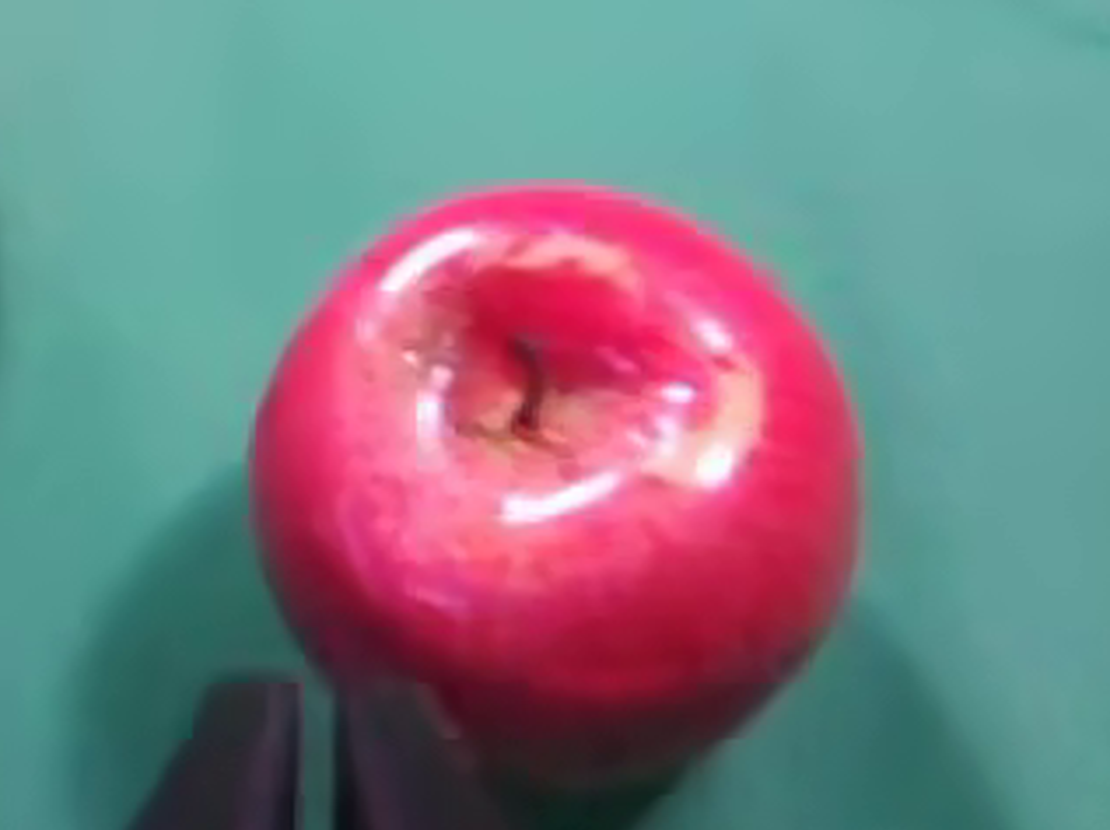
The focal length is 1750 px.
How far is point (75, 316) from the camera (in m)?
0.301
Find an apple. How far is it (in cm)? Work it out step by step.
Position in the image: (558, 464)
Opposite edges: (299, 327), (832, 623)
Apparent span = √((832 - 299)² + (623 - 327)²) = 610 px
Real span ≈ 7.4 cm
Depth = focal length · real span / apparent span = 1750 · 7.4 / 610 = 21.2 cm
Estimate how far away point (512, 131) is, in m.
0.303
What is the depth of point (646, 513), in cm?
20.1
